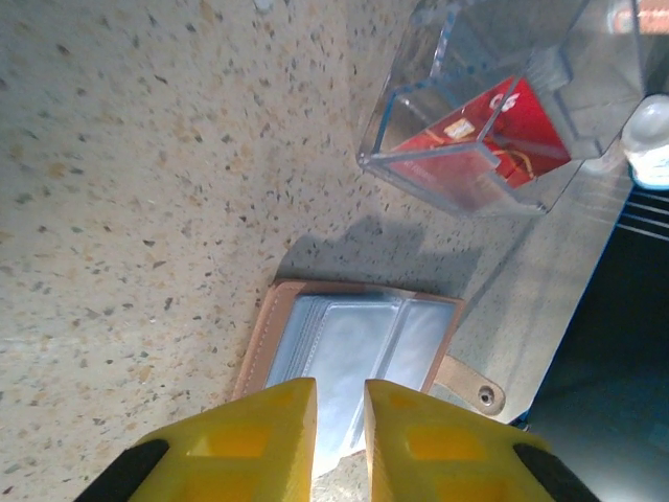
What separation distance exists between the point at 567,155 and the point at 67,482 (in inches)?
9.18

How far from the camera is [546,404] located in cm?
68.6

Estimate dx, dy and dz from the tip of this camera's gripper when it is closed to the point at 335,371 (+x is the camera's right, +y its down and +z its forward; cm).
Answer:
(-0.1, 1.9, 8.7)

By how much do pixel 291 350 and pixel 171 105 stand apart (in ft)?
0.32

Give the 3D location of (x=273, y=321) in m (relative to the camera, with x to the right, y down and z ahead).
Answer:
(-0.023, 0.027, 0.153)

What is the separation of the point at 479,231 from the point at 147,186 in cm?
21.7

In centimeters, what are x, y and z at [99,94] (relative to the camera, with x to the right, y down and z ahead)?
(-5.5, -3.6, 9.4)

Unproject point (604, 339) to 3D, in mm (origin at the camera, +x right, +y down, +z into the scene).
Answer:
(429, 141, 640)

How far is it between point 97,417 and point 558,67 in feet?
0.63

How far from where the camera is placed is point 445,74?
153 millimetres

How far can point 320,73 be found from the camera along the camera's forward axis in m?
0.14

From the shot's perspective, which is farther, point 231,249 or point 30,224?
point 231,249

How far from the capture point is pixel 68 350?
0.11 meters

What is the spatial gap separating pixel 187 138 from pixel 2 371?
0.248ft

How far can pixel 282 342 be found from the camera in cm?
15.8

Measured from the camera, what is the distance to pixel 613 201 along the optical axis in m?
0.53

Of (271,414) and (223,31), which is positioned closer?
(271,414)

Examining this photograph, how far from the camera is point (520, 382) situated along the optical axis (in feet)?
1.72

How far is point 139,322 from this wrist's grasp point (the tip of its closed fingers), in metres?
0.07

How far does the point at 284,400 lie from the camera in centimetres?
7.8

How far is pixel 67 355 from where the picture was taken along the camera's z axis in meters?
0.11

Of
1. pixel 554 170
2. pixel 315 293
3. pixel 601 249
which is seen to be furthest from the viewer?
pixel 601 249

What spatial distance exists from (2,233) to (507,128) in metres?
0.16

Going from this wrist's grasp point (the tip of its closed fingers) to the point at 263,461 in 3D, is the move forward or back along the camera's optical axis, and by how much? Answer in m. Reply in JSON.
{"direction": "back", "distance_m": 0.035}

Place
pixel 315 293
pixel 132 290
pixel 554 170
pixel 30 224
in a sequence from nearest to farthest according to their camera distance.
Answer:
pixel 30 224 → pixel 132 290 → pixel 315 293 → pixel 554 170

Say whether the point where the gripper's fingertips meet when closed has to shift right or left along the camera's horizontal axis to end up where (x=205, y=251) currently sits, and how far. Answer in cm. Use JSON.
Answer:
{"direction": "left", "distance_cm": 4.2}

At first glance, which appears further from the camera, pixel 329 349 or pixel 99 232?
pixel 329 349
